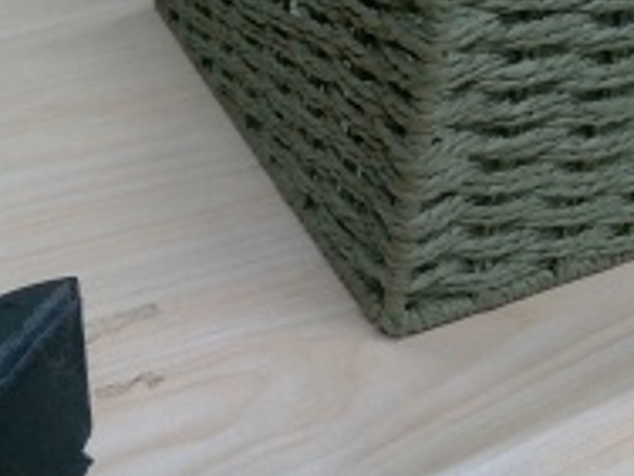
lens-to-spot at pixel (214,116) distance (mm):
314
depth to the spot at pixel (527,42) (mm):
177
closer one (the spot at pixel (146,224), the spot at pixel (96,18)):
spot at pixel (146,224)
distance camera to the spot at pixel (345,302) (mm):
235
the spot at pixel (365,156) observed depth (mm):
205
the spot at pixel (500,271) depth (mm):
224
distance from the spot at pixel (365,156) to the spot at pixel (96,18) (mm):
232
